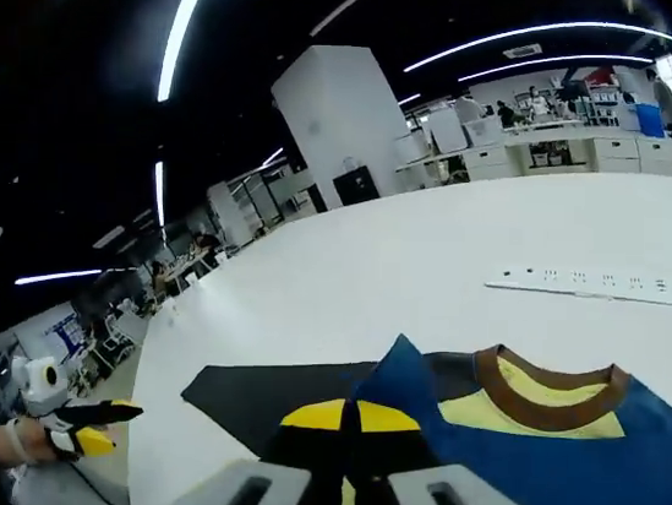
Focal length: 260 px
Which is farther from the spot the photo was taken from, the dark sleeve at (265, 396) or point (507, 159)? Answer: Point (507, 159)
Okay, how far behind the brown collar at (546, 390) does point (529, 128) sit? Answer: 2907 millimeters
Estimate the camera's range to point (382, 148). Answer: 2679 millimeters
Is the pillar at (338, 126) less than 5000 millimeters out from the lens? Reply YES or NO. Answer: YES
